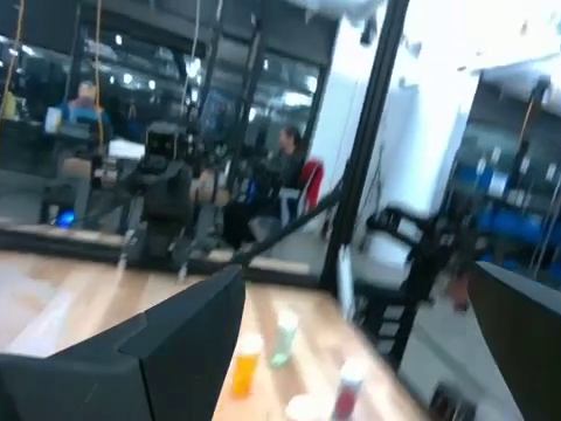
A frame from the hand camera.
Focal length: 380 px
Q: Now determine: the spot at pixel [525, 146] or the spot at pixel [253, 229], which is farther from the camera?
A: spot at pixel [525, 146]
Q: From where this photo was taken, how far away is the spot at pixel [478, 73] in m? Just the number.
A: 4.14
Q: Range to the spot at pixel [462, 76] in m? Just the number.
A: 4.17
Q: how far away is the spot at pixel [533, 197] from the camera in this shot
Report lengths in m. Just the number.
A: 4.22
